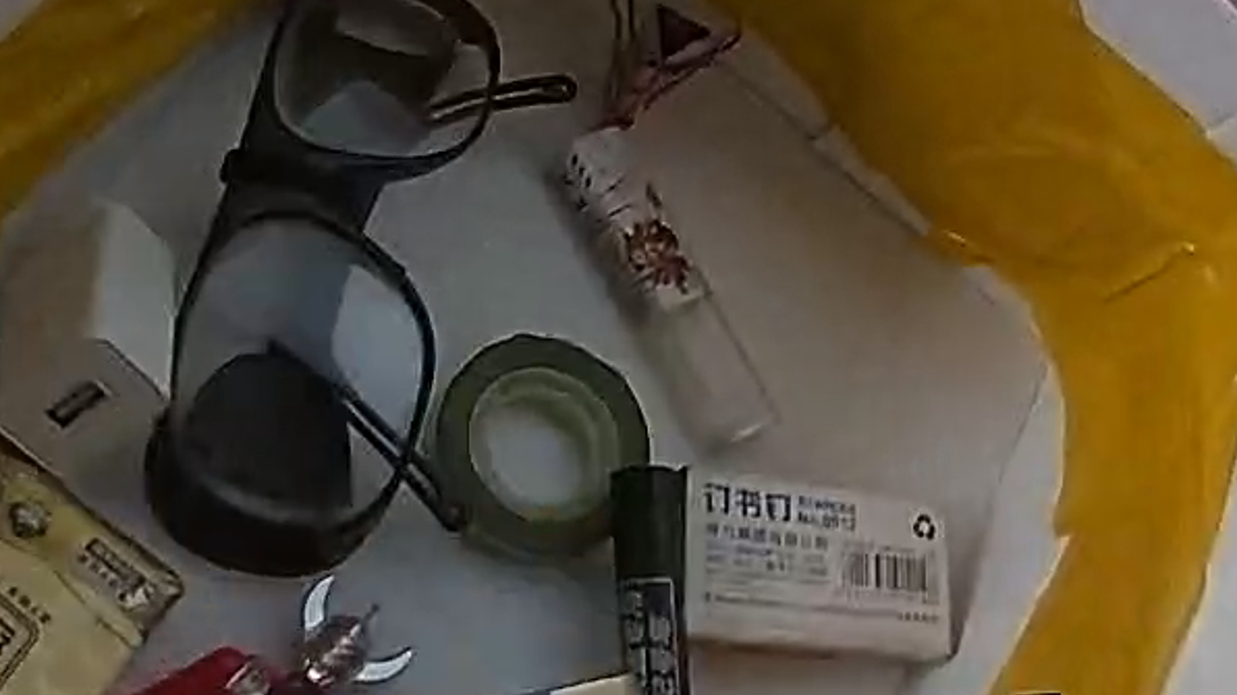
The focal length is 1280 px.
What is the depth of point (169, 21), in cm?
22.5
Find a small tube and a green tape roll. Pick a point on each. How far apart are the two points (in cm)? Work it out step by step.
Small tube: pixel (715, 386), depth: about 29.2 cm
Green tape roll: pixel (540, 376), depth: about 27.2 cm
Difference across the image: about 3.8 cm
Depth difference = 29.2 - 27.2 = 2.0 cm
Total distance = sqrt(difference across the image^2 + depth difference^2) = sqrt(3.8^2 + 2.0^2) = 4.3 cm
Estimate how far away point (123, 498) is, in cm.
22.5
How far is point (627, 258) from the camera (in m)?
0.290
